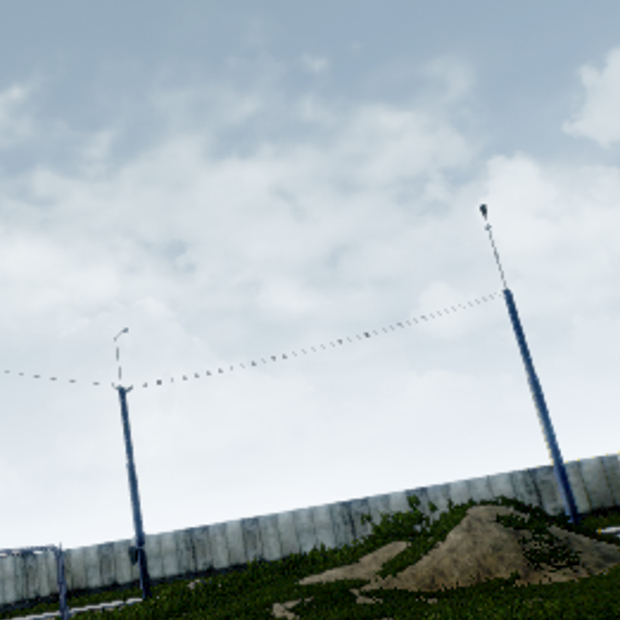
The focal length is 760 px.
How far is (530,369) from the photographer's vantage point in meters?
23.3

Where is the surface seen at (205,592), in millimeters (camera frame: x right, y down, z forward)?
(-3107, 7984, 21288)

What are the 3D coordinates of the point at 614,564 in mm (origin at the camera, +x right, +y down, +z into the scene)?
(6388, 5517, 17637)

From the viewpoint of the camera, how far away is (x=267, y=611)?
15211 mm

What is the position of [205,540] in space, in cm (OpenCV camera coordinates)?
(-735, 1541, 5036)

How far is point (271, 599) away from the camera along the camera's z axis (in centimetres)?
1583

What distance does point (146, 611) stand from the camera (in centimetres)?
1812

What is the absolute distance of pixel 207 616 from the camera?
53.4 feet

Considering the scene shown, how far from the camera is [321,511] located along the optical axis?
48771mm

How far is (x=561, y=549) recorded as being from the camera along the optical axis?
697 inches

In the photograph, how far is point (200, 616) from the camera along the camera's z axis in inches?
657

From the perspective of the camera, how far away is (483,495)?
46.6 metres
